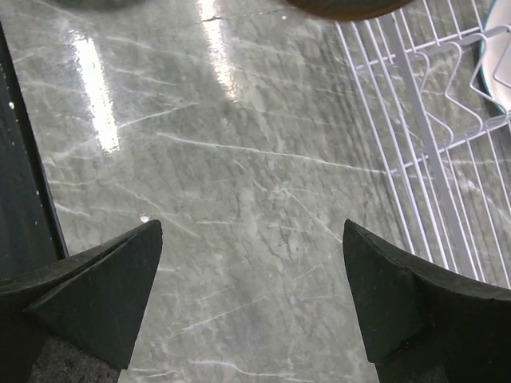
How far away along the pointing direction is the dish rack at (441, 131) from the gripper fingertips, in centimetres? Just the number.
=> 20.2
How far do the fingertips need to slide left or right to match up with the dish rack, in centimetres? Just the number. Positive means left.
=> -21.0
